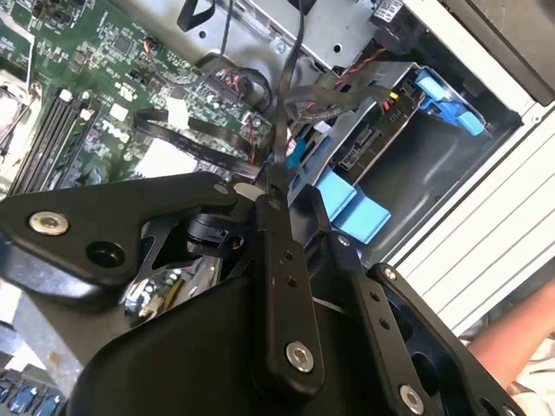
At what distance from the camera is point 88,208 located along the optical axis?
75mm

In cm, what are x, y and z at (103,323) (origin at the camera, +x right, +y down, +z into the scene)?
(-3.4, 2.3, 6.6)

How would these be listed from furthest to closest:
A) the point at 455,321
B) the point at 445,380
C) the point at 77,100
1. the point at 455,321
2. the point at 77,100
3. the point at 445,380

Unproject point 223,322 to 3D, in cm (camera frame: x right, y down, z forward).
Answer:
(-1.1, 2.4, 7.3)

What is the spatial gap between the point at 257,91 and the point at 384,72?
0.14 metres

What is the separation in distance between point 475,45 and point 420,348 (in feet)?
0.48

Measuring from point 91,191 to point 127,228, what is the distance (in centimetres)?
1.4

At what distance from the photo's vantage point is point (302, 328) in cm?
7.1

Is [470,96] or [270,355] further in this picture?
[470,96]

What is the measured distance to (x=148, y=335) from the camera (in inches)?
2.46

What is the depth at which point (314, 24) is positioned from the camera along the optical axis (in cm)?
22.0

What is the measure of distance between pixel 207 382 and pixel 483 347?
0.74 m

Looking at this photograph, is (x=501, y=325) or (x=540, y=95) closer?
(x=540, y=95)

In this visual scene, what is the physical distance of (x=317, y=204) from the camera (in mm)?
143

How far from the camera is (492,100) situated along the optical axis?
0.598 ft

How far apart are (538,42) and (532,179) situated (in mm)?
276

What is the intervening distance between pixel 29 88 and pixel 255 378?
340 mm

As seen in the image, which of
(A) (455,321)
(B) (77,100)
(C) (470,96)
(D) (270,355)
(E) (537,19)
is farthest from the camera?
(A) (455,321)

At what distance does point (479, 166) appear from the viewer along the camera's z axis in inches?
7.66

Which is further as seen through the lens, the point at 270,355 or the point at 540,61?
the point at 540,61

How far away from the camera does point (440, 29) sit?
0.527 feet

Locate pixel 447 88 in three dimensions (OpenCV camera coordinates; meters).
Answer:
(0.094, -0.066, 0.188)

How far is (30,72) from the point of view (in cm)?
29.0
